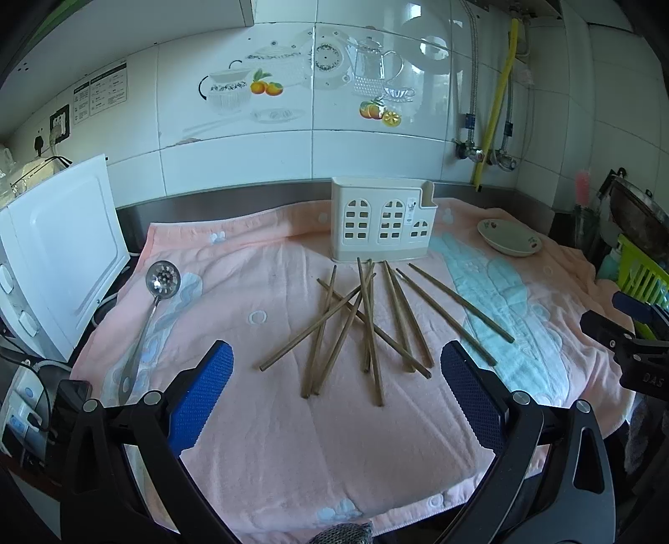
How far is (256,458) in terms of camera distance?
0.18 m

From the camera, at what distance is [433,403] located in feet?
0.78

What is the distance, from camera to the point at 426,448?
19.3 centimetres

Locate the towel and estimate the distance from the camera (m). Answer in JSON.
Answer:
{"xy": [259, 439], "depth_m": 0.198}

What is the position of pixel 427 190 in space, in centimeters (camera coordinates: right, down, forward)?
(17.7, -15.7, 46.5)

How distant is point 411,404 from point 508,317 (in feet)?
0.78

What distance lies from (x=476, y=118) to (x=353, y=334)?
0.63 metres

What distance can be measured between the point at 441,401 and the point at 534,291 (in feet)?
1.12

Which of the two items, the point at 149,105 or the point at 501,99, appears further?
the point at 501,99

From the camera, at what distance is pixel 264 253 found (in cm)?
47.8

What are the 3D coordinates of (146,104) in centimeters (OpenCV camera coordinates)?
(-39.2, -34.2, 33.5)

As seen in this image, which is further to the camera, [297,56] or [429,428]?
[297,56]

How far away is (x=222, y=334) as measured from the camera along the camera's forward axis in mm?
305

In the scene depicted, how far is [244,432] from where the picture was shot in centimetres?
20.1

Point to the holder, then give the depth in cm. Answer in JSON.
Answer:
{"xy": [383, 223], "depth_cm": 43.3}

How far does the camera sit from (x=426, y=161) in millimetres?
570

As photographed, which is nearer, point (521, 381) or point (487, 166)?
point (521, 381)

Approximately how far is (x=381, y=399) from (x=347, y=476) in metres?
0.09

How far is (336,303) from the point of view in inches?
14.68
